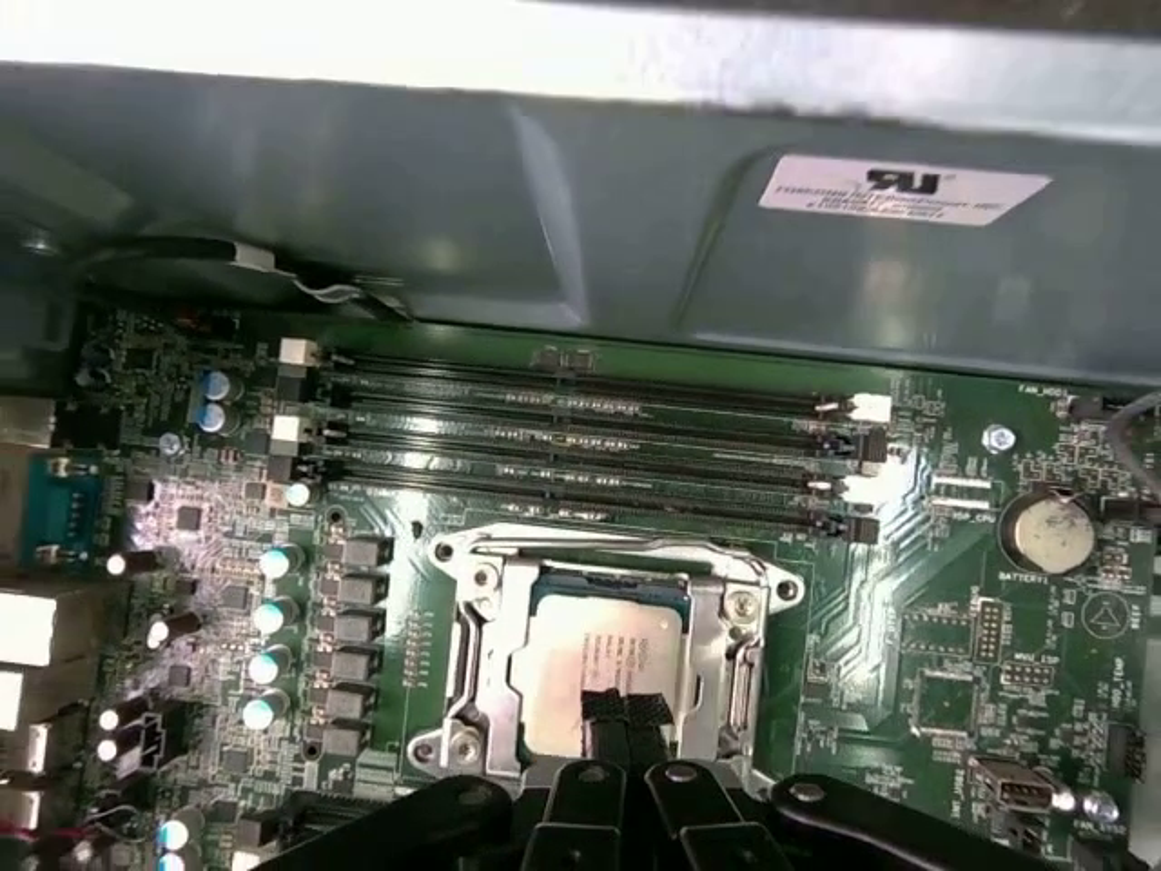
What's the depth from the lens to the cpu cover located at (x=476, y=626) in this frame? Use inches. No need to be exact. roughly 8 inches
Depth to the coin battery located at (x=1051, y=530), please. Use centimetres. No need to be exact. roughly 18 centimetres
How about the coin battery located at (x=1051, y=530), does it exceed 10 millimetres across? yes
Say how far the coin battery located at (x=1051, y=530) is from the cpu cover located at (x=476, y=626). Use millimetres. roughly 153 millimetres
